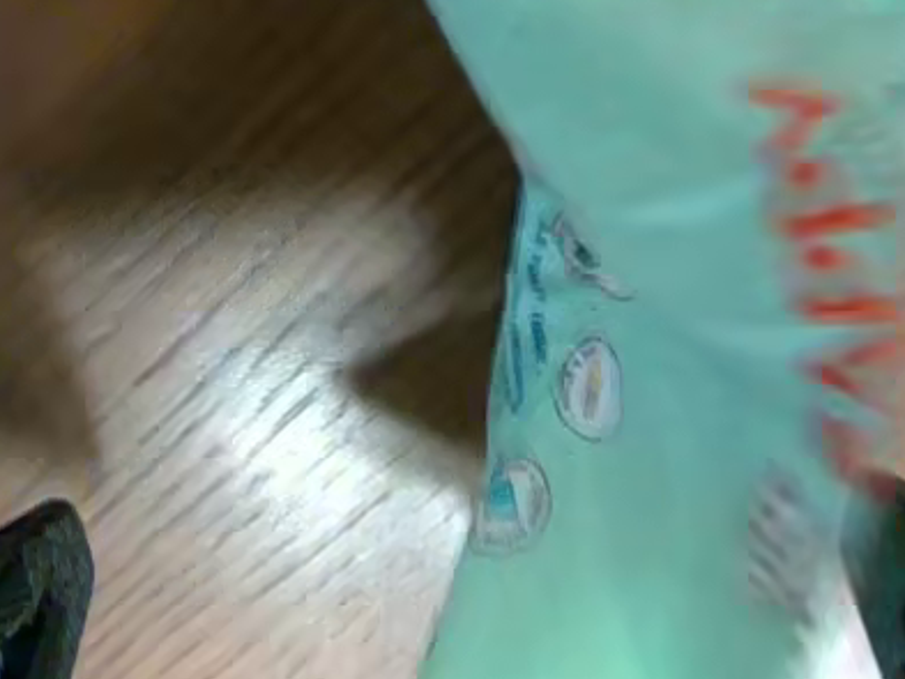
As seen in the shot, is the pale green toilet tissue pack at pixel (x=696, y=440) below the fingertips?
No.
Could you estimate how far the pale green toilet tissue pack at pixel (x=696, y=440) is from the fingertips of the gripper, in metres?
Something like 0.035m.
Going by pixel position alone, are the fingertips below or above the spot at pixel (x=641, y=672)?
The fingertips appear above the spot at pixel (x=641, y=672) in the image.
